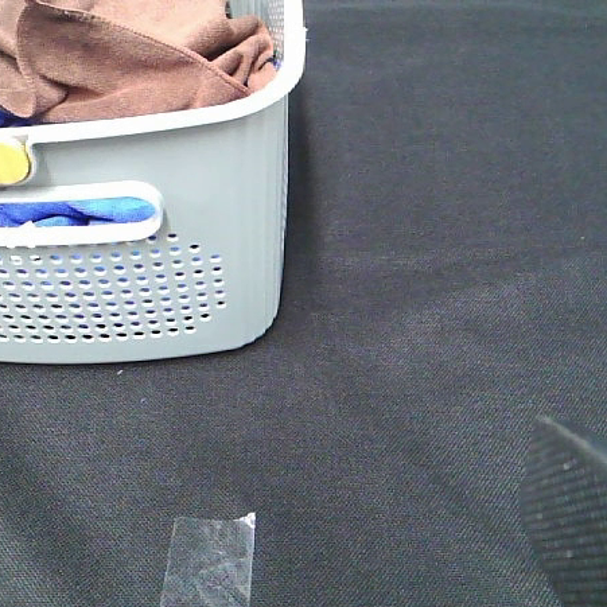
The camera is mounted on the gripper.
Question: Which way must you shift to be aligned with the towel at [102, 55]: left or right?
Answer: left

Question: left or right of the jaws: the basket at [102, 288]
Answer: left

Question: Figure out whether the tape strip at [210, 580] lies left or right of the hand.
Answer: left

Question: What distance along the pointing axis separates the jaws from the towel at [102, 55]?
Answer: 15.4 in

